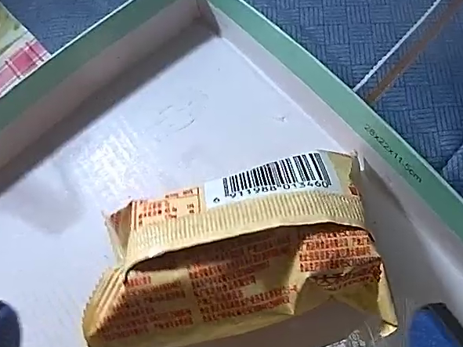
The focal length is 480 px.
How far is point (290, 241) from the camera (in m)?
0.12
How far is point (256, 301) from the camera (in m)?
0.12
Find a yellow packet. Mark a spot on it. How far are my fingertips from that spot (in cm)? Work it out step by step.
Where the fingertips would meet: pixel (213, 297), depth ≈ 12.9 cm
Yellow packet: pixel (233, 254), depth ≈ 12.4 cm
Forward = object depth - fingertip depth = 12.4 - 12.9 = -0.5 cm
Right of the fingertips ≈ 0.5 cm
Down from the fingertips ≈ -1.3 cm
Straight-line distance = √(forward² + right² + down²) = √((-0.5)² + 0.5² + (-1.3)²) = 1.5 cm
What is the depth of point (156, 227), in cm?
13.4
